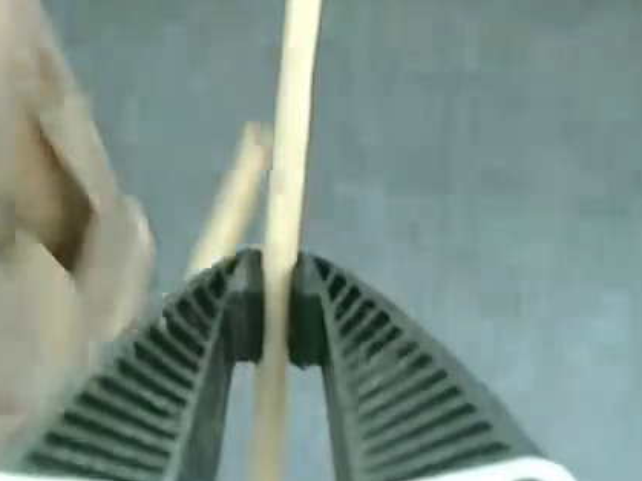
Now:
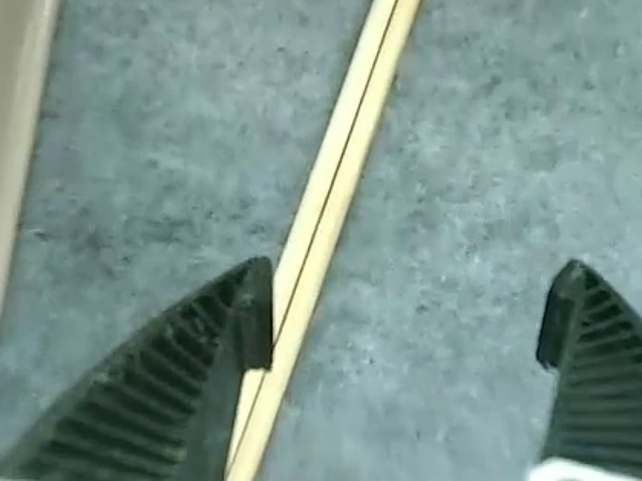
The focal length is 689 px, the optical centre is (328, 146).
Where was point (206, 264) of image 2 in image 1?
hidden
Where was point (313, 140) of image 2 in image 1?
hidden
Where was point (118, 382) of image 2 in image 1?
on the gripper
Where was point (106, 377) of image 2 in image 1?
on the gripper
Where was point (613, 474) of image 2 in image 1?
on the gripper
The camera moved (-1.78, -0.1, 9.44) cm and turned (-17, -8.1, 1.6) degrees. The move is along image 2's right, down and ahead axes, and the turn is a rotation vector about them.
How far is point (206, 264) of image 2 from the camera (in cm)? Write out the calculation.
In image 1: hidden, so can't triangulate
Depth ≈ 17.7 cm
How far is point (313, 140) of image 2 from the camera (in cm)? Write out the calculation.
In image 1: hidden, so can't triangulate
Depth ≈ 18.3 cm
